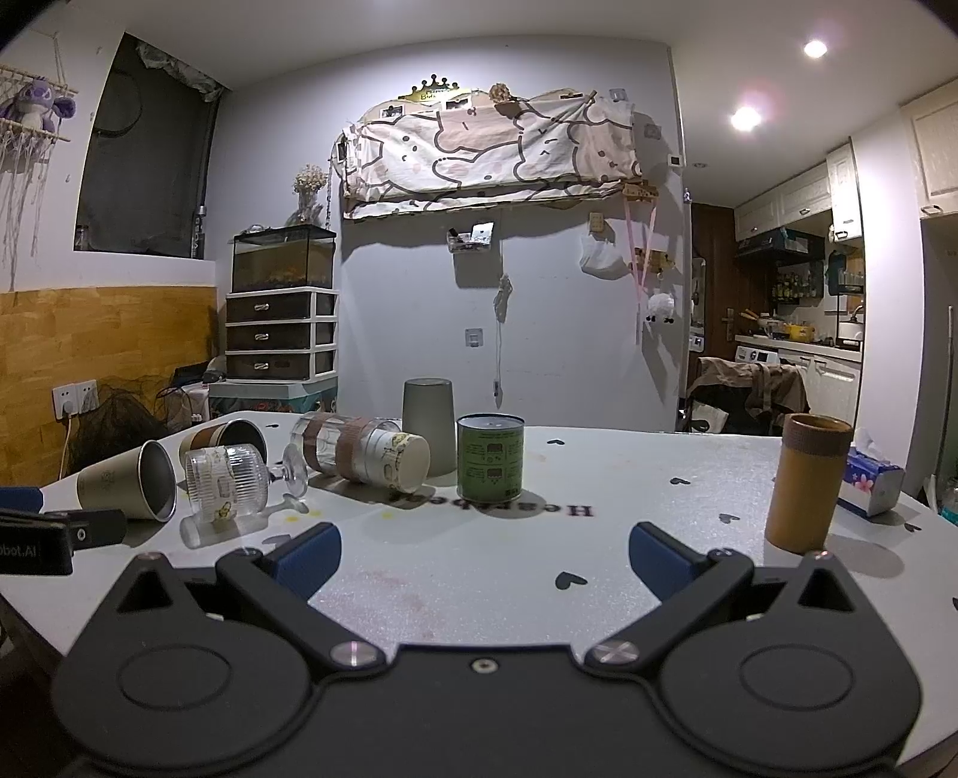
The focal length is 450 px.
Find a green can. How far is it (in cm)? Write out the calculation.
Location: (491, 458)
Edges: (456, 458), (523, 460)
Span in the image = sqrt((523 - 456)^2 + (460 - 458)^2) = 67 px
Real span ≈ 7.1 cm
Depth = focal length * real span / span in the image = 450 * 7.1 / 67 = 47.7 cm
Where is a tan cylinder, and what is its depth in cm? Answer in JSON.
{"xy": [806, 482], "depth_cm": 32.0}
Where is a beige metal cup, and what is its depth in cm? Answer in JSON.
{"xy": [129, 488], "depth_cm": 32.3}
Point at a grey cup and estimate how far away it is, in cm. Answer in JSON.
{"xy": [429, 421], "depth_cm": 54.6}
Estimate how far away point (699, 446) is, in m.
0.68
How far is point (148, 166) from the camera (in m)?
1.04
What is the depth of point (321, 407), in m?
1.36
